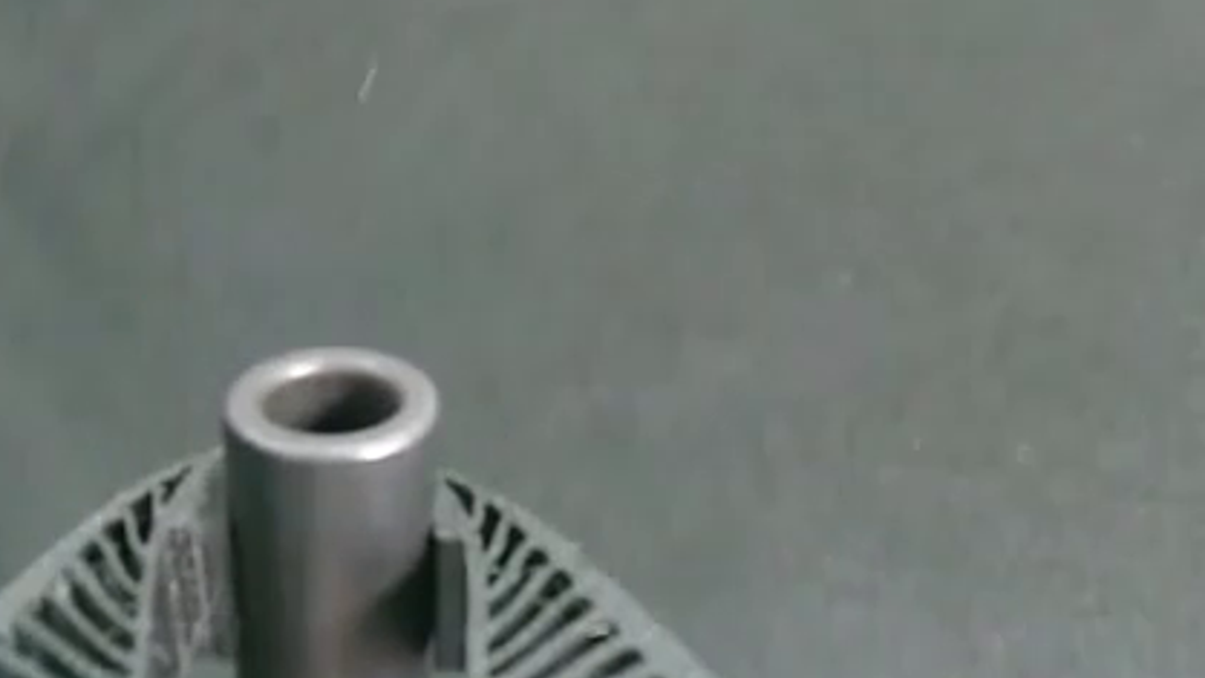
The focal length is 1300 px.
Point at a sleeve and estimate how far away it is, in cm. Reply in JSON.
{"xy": [327, 604], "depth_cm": 12.0}
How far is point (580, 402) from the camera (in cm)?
21.7
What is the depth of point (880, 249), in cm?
24.6
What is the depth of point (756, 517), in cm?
21.3
